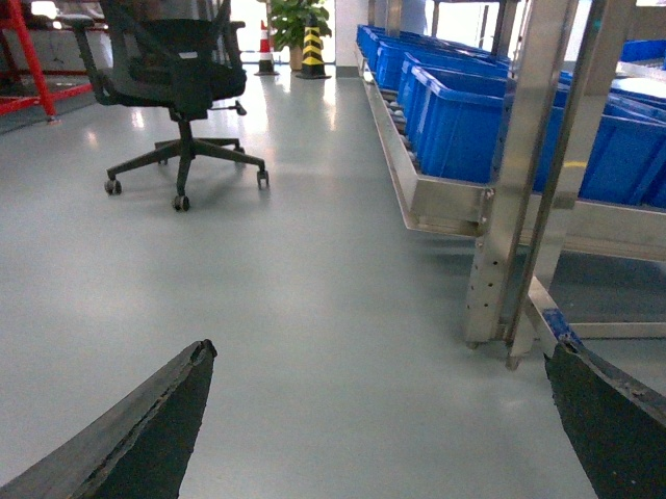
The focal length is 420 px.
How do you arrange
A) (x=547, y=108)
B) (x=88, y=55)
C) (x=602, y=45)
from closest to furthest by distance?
(x=602, y=45)
(x=547, y=108)
(x=88, y=55)

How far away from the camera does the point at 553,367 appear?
98mm

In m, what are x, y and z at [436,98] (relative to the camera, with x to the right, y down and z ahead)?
(0.184, -0.305, 0.791)

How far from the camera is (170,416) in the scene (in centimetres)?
8.3

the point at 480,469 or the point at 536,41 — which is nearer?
the point at 536,41

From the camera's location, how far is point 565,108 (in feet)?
2.074

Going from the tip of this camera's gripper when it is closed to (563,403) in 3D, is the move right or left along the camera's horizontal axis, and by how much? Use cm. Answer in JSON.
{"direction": "right", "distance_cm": 4.1}

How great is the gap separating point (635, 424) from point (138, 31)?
1610 mm

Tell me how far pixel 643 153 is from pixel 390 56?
1.030m

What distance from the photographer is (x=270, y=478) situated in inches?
26.57

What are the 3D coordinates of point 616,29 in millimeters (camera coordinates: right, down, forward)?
(361, -298, 539)

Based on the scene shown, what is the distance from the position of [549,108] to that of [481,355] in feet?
1.712

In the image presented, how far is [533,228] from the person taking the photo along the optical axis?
0.772 m

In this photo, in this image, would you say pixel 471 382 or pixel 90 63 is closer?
pixel 471 382

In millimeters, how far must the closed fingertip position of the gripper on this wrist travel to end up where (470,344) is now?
899

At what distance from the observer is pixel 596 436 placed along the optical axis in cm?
8.1

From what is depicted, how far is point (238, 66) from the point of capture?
1.626 m

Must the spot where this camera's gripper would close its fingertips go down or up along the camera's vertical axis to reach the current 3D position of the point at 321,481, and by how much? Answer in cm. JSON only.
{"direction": "down", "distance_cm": 34.1}

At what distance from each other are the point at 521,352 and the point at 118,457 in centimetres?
89.0

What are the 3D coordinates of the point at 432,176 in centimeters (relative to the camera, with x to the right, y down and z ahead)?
(18.3, -16.2, 82.5)

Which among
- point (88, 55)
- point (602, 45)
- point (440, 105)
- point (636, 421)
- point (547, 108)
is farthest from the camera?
point (88, 55)

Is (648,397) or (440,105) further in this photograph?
(440,105)

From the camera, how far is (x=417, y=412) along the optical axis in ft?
2.579

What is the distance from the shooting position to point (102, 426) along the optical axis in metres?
0.073

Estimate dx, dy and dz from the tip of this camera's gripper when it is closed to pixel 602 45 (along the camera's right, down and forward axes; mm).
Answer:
(340, -306, 448)

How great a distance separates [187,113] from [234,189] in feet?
1.153

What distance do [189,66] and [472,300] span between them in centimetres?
118.8
